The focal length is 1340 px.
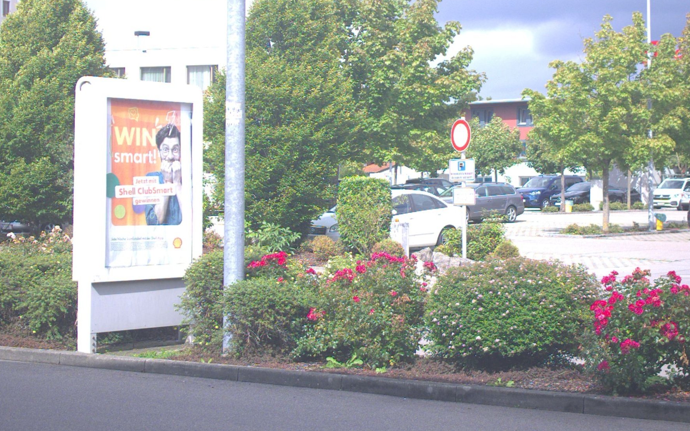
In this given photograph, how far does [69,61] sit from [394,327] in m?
23.4

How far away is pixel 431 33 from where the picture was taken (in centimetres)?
3146

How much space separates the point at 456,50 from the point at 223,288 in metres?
19.8

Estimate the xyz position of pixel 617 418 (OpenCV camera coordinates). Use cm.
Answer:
(185, 137, 911)

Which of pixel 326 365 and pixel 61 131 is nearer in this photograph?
pixel 326 365

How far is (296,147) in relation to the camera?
86.1ft

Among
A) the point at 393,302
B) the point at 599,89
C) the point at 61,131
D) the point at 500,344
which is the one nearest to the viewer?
the point at 500,344

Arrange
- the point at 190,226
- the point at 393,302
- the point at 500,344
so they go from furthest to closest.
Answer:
the point at 190,226, the point at 393,302, the point at 500,344

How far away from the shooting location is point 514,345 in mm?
10183

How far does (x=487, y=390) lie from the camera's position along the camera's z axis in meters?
9.88

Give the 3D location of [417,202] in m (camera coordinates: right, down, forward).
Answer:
(1.35, -0.24, 24.95)

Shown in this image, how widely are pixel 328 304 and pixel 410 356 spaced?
134 cm

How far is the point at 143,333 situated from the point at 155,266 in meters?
1.33

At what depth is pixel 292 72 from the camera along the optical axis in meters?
26.6

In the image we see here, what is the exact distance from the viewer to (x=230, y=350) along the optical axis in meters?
12.1

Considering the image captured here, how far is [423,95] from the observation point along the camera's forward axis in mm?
30431

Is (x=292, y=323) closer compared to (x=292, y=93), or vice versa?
(x=292, y=323)

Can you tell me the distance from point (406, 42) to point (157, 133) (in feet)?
60.2

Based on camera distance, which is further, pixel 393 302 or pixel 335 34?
pixel 335 34

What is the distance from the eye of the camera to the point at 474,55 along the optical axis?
3234cm

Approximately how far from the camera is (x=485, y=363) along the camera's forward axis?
10.5 meters

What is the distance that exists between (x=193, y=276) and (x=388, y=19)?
17894 millimetres

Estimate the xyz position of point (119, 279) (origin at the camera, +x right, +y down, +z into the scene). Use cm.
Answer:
(-221, 62, 1313)
